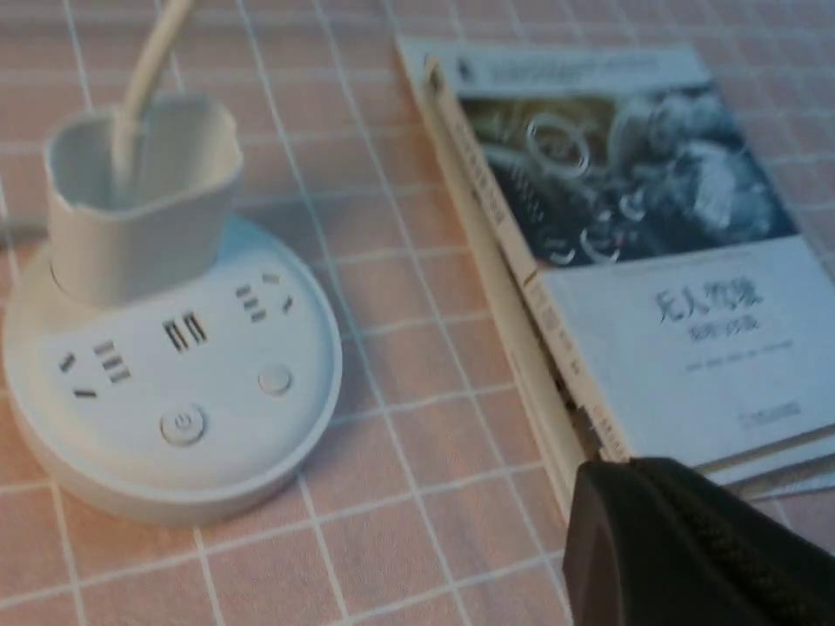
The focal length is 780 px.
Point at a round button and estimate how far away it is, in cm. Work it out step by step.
Location: (183, 422)
Opposite edges: (162, 433), (203, 420)
Span in pixels = √((203 - 162)² + (433 - 420)²) = 43 px
Physical span ≈ 1.6 cm
Distance = focal length × physical span / span in pixels = 780 × 1.6 / 43 = 29.0 cm
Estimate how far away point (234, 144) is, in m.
0.295
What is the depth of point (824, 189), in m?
0.518
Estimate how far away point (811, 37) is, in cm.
62.5
